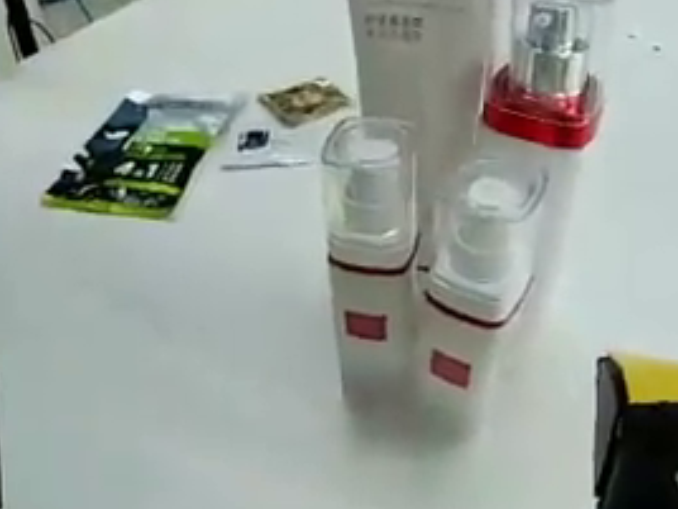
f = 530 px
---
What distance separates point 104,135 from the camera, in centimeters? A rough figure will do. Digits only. 41
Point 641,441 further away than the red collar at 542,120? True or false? false
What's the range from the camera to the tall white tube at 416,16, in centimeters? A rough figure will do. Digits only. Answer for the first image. 17
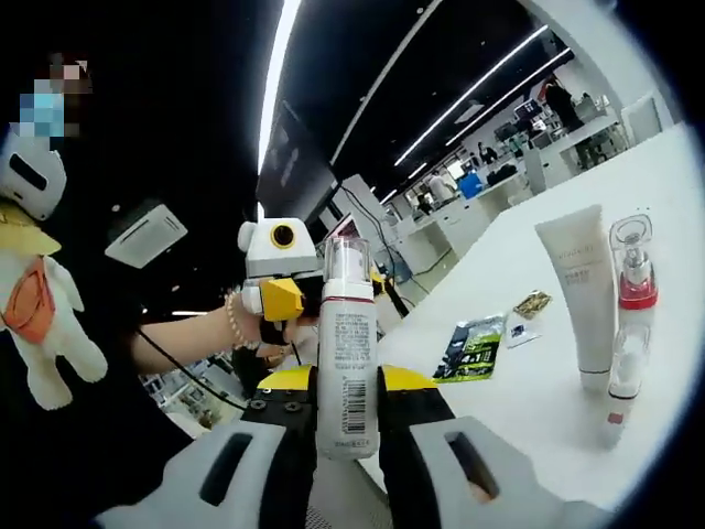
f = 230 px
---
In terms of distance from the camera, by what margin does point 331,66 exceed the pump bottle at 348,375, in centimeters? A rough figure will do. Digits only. 183
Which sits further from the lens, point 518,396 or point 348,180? point 348,180
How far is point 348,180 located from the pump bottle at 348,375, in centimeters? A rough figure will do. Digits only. 546
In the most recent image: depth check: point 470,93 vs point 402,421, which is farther point 470,93
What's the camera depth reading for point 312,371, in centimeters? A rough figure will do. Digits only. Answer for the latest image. 10
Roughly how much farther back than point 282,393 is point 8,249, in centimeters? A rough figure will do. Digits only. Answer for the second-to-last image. 8
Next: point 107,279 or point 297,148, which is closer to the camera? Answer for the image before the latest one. point 107,279
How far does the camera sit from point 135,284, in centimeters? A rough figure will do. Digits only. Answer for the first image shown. 29
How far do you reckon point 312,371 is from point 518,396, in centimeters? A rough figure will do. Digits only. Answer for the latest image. 26
